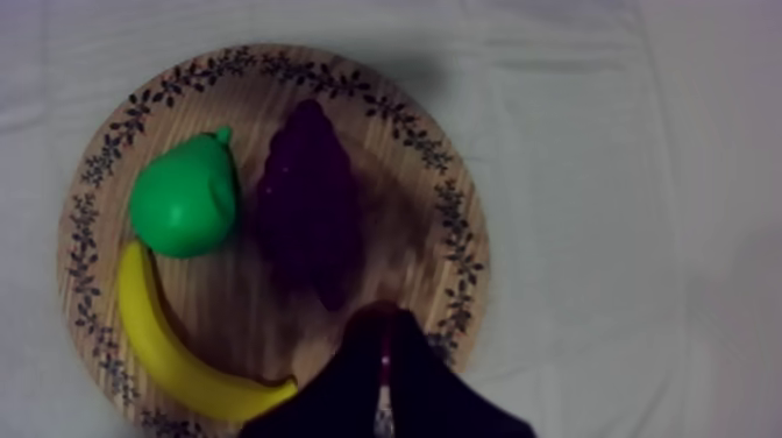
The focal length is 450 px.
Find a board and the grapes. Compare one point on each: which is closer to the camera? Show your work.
Board: pixel (460, 233), depth ≈ 31.8 cm
Grapes: pixel (310, 198), depth ≈ 25.6 cm
Depths: 25.6 < 31.8
Closer: grapes
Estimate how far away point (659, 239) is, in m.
0.382
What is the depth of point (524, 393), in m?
0.345
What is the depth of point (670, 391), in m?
0.396
